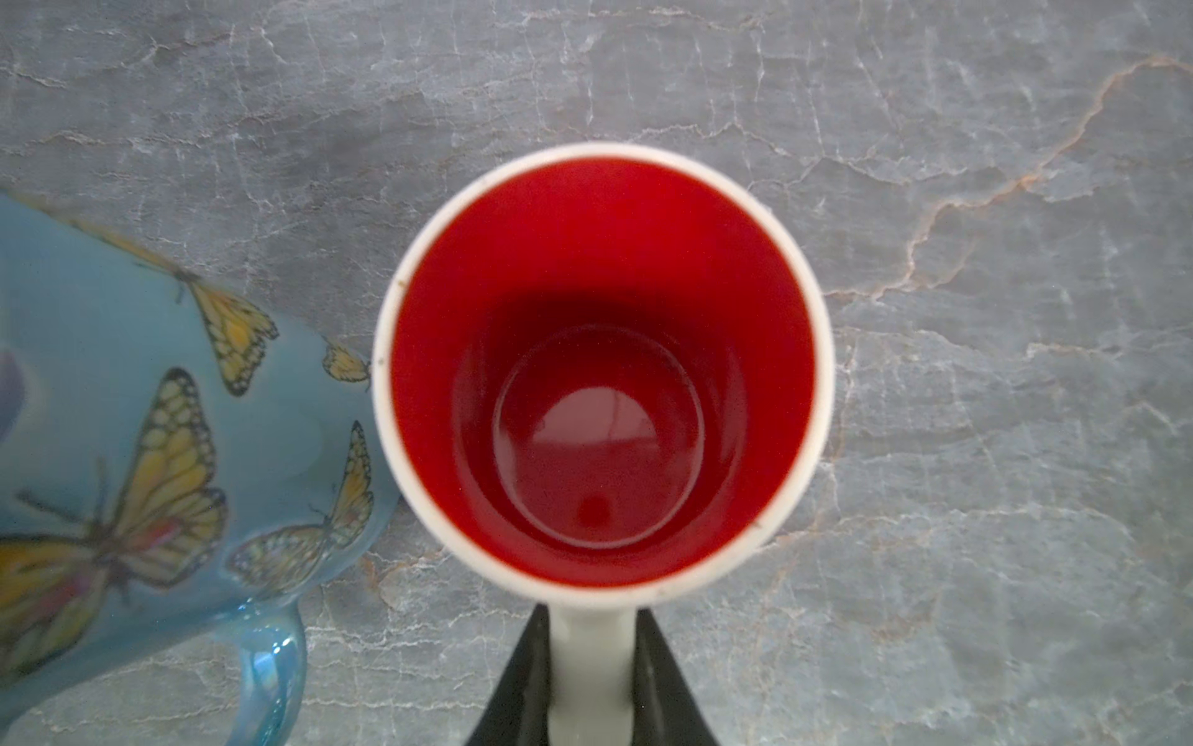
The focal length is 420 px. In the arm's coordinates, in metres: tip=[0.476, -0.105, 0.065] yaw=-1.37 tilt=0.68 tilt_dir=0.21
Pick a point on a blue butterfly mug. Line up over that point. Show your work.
Blue butterfly mug: at (161, 419)
Going straight down, the gripper lands at: (593, 613)
Error right in the image ≈ -0.072 m
Error up in the image ≈ 0.038 m
Image right, in the arm's axes = (cos(yaw), sin(yaw)) = (cos(-1.37), sin(-1.37)) = (0.199, -0.980)
Image up, in the arm's axes = (-sin(yaw), cos(yaw)) = (0.980, 0.199)
Move = error right × image right + error up × image up = -0.072 × (0.199, -0.980) + 0.038 × (0.980, 0.199) = (0.023, 0.078) m
Goal = tip + move = (0.476, -0.105) + (0.023, 0.078) = (0.499, -0.027) m
Length of the move = √(0.023² + 0.078²) = 0.081 m
Lined up already (within 0.02 m)? 0.081 ≥ 0.02, so no
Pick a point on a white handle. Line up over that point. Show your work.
White handle: at (590, 658)
Going straight down, the gripper lands at: (593, 613)
Error right in the image ≈ -0.001 m
Error up in the image ≈ -0.003 m
Image right, in the arm's axes = (cos(yaw), sin(yaw)) = (cos(-1.37), sin(-1.37)) = (0.199, -0.980)
Image up, in the arm's axes = (-sin(yaw), cos(yaw)) = (0.980, 0.199)
Move = error right × image right + error up × image up = -0.001 × (0.199, -0.980) + (-0.003) × (0.980, 0.199) = (-0.003, 0.000) m
Goal = tip + move = (0.476, -0.105) + (-0.003, 0.000) = (0.473, -0.105) m
Length of the move = √((-0.003)² + 0.000²) = 0.003 m
Lined up already (within 0.02 m)? 0.003 < 0.02, so yes
